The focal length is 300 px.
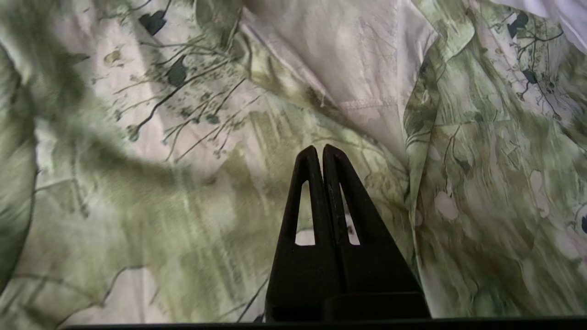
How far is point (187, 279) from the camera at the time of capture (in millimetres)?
169

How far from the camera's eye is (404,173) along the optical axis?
9.25 inches

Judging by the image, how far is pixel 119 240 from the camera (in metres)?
0.163

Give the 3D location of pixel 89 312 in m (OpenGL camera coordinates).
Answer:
(-0.103, -0.072, -0.148)

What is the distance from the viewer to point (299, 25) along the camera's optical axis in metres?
0.251

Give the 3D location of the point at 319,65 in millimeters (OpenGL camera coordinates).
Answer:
(21, 84, -243)

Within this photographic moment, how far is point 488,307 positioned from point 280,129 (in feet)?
0.655

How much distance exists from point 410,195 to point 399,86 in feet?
0.326

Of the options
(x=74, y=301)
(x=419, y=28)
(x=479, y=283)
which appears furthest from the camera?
(x=419, y=28)

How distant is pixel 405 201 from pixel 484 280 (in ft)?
0.270

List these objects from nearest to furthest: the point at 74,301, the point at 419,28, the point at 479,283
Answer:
the point at 74,301 < the point at 479,283 < the point at 419,28

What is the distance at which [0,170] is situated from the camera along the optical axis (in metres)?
0.149

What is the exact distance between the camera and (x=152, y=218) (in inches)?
6.69

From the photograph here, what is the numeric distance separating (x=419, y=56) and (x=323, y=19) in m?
0.100

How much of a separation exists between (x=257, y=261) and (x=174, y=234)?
0.171 feet

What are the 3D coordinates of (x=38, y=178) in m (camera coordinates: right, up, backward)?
(-0.132, -0.005, -0.153)

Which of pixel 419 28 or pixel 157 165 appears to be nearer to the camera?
pixel 157 165

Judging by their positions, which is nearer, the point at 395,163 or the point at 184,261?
the point at 184,261

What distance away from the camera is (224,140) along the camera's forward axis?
0.194 meters

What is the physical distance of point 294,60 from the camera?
0.717 ft

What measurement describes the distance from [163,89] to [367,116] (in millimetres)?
152

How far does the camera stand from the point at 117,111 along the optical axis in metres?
0.178

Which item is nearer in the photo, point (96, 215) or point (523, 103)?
point (96, 215)
